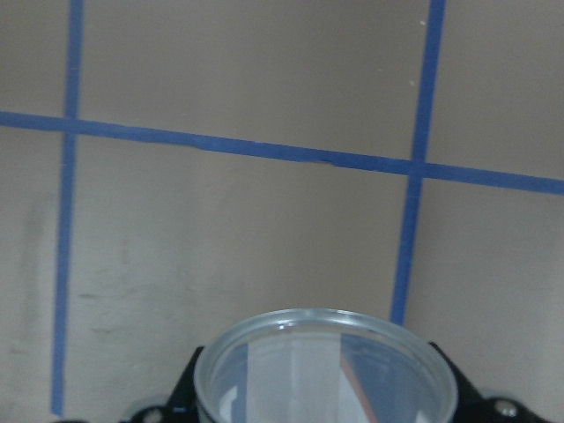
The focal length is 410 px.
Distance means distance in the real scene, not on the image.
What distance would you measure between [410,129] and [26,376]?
0.323 meters

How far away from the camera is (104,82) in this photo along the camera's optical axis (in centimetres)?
27.3

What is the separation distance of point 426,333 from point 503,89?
0.551ft

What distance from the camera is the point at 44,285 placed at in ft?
0.950

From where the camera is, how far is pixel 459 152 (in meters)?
0.266

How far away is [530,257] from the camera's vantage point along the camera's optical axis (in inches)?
10.65

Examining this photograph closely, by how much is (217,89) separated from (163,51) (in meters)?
0.043

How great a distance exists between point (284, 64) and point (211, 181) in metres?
0.090

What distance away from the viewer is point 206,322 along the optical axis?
286 mm

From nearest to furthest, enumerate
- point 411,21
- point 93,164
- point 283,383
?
point 283,383, point 411,21, point 93,164

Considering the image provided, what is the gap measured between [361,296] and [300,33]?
0.179 metres

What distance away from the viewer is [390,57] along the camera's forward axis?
26.2cm

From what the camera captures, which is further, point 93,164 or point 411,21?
point 93,164

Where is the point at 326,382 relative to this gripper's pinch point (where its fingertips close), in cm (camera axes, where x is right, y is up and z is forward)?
(0.7, -1.6, 1.7)

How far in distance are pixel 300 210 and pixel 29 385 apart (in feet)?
0.776

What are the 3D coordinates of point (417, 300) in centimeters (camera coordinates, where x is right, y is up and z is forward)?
(9.1, -6.0, 27.8)

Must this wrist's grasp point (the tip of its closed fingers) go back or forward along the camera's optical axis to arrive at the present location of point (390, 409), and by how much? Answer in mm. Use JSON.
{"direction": "forward", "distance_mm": 19}

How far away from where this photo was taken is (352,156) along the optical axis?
27.0 cm

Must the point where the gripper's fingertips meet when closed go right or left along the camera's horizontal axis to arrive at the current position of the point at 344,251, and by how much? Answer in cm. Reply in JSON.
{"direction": "right", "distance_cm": 2.9}

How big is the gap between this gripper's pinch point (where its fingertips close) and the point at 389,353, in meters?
0.052

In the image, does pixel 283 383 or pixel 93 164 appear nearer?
pixel 283 383

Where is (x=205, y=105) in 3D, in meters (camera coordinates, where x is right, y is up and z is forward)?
(-0.051, 0.071, 0.271)

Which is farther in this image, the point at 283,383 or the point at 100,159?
the point at 100,159

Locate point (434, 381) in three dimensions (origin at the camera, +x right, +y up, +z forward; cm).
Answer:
(4.7, -5.2, 12.6)

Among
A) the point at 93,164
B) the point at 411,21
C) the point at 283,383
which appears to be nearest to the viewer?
the point at 283,383

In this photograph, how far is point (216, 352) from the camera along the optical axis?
14.4 cm

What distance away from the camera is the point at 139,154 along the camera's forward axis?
0.277 metres
